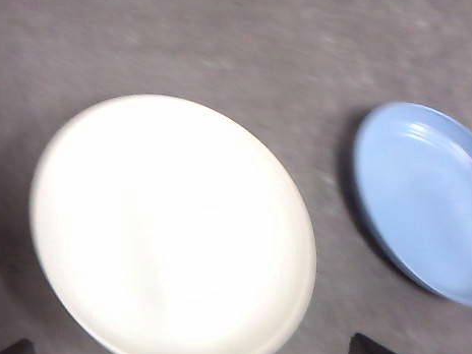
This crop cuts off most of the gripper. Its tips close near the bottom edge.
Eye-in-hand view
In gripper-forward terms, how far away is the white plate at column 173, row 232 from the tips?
22 centimeters

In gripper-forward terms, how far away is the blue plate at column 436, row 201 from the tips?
33 centimeters

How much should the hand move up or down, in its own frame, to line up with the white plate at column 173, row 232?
down by 4 centimeters

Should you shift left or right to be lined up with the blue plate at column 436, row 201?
right

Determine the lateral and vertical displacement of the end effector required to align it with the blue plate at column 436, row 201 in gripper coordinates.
right by 24 centimeters / down by 5 centimeters

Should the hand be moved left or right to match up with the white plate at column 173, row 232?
left

